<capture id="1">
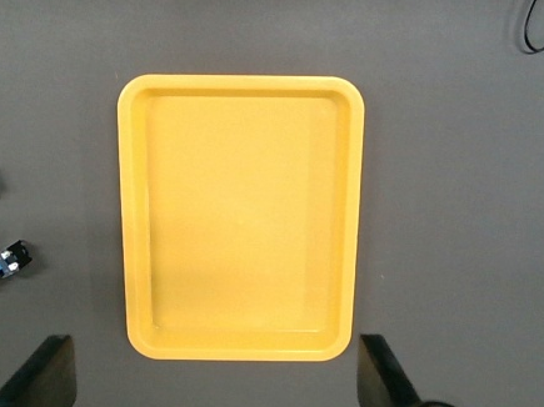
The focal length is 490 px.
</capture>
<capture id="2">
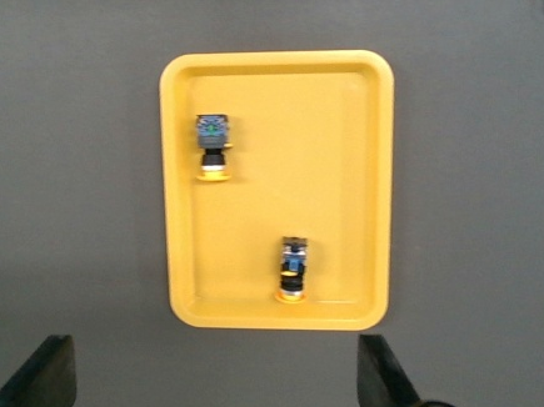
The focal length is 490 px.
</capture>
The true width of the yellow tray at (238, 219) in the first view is 26.5cm.
